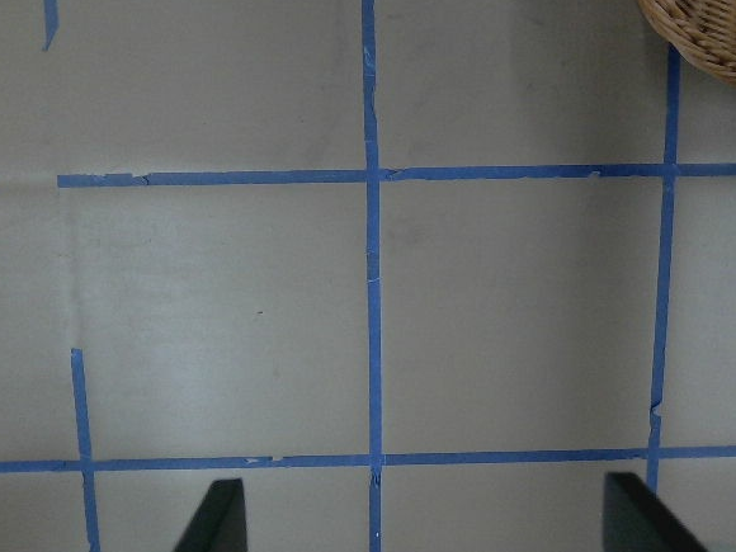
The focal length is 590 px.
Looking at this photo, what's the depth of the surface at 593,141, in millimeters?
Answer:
459
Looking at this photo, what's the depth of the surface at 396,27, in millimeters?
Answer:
447
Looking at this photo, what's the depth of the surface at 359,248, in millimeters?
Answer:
471
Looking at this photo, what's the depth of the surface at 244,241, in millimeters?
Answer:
470
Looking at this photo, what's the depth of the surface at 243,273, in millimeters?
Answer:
473
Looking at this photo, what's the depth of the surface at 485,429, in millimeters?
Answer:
492
